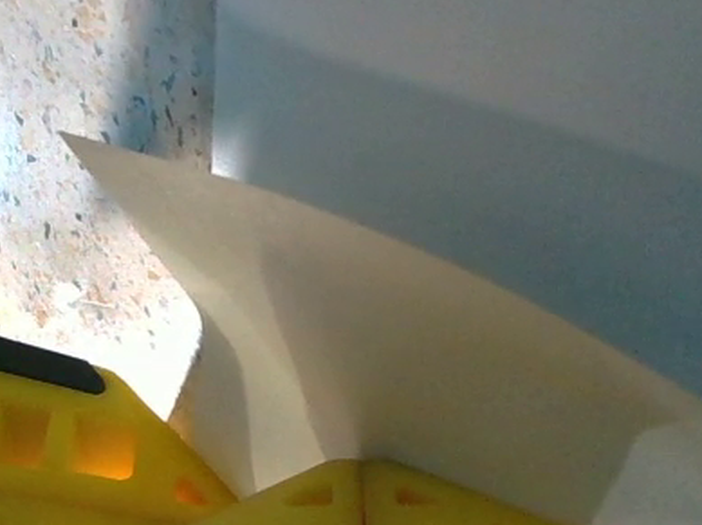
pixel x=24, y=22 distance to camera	12.0 cm
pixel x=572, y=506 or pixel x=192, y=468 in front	pixel x=572, y=506
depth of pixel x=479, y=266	7.2 cm
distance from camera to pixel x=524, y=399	7.2 cm
